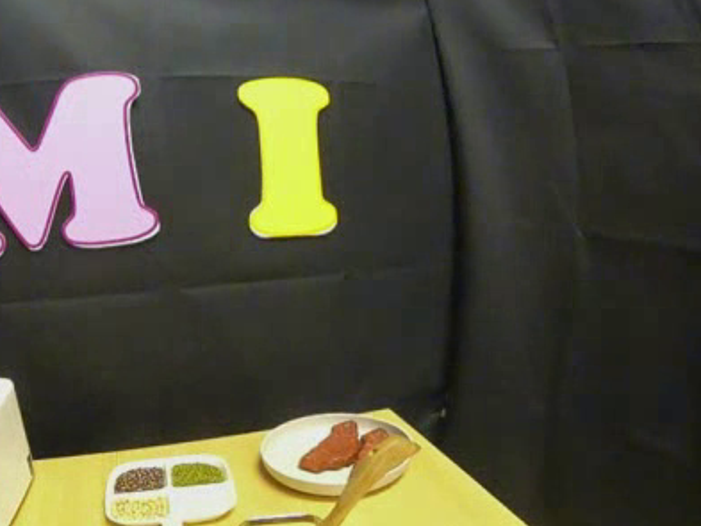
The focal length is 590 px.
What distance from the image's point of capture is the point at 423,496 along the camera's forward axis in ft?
2.055

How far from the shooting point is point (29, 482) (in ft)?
2.016

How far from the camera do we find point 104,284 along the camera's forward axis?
0.819m

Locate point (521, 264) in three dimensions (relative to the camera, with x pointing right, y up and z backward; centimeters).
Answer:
(34.0, 0.5, -108.8)

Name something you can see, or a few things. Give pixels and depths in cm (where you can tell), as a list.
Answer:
- divided dish (172, 491): 61.4 cm
- wooden spoon (339, 509)

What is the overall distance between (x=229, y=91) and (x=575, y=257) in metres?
0.688

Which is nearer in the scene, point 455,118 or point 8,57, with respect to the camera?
point 8,57

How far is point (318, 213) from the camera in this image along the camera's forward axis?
3.310 feet

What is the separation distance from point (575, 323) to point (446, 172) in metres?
0.415

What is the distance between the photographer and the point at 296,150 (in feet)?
3.235

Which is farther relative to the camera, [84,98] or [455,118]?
[455,118]

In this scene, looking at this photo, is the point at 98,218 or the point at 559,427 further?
the point at 559,427

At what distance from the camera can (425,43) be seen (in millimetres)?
1151

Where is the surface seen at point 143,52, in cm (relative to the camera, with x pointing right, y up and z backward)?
(-30.4, 40.2, -84.6)

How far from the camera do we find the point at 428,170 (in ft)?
3.732

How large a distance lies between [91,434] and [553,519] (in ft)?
2.971

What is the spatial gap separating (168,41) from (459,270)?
0.734 meters

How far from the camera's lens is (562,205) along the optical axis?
1.026m
